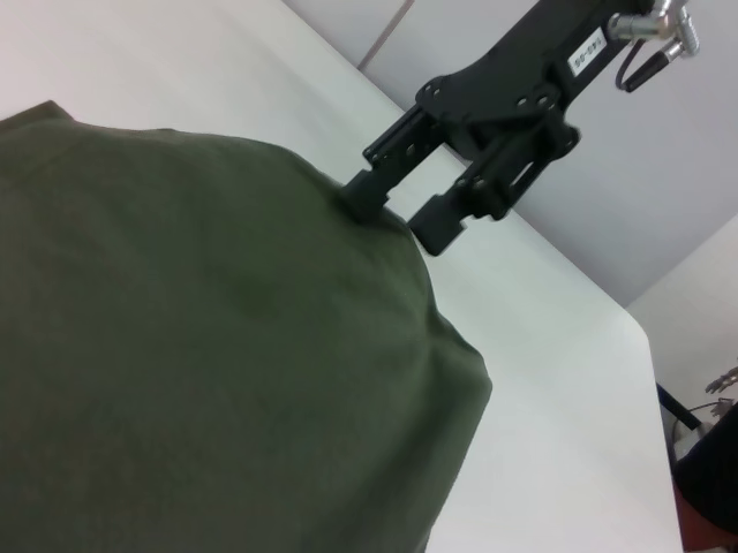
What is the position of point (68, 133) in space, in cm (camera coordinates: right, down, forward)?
(-11.3, -5.7, 27.5)

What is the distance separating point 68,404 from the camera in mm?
201

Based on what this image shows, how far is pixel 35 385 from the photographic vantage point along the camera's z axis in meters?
0.20

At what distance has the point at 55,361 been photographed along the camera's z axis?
20.7 centimetres

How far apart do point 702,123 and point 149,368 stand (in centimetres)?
59.8

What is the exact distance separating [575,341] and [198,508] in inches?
16.27

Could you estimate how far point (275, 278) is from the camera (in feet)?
0.93

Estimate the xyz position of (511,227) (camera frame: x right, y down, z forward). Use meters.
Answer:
(0.141, -0.050, 0.660)

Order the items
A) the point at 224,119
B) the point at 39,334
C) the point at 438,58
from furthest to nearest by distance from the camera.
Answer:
the point at 438,58
the point at 224,119
the point at 39,334

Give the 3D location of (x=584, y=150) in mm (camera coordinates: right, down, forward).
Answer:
(217, -127, 688)

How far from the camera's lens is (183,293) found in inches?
9.91

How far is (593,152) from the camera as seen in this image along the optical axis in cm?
68.7

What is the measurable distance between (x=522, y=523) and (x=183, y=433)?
0.19m

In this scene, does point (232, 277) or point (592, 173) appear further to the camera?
point (592, 173)

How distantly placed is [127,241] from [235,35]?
1.154 ft

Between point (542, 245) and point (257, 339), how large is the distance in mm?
478

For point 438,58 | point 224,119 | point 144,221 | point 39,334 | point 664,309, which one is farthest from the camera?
point 664,309

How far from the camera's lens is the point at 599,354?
22.40 inches

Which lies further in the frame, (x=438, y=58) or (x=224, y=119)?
(x=438, y=58)

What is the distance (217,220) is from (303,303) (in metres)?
0.05

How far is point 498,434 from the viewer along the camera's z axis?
0.38 meters

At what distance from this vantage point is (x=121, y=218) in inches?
10.15

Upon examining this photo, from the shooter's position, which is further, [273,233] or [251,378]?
[273,233]
